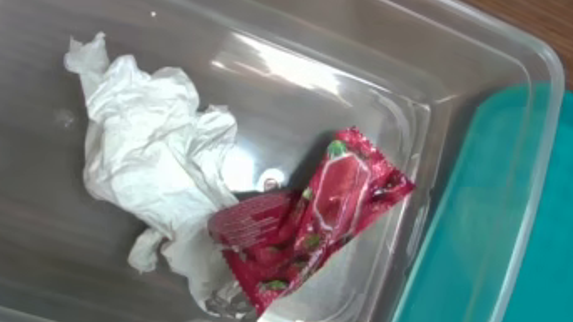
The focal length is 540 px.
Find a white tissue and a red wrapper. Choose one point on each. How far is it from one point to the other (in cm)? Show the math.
White tissue: pixel (156, 144), depth ≈ 26.2 cm
Red wrapper: pixel (283, 231), depth ≈ 28.8 cm
Offset across the image ≈ 7.5 cm
Depth offset = 28.8 - 26.2 = 2.6 cm
Total distance = √(offset across the image² + depth offset²) = √(7.5² + 2.6²) = 7.9 cm
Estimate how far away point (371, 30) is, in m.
0.288
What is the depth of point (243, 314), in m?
0.281
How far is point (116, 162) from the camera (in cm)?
25.9
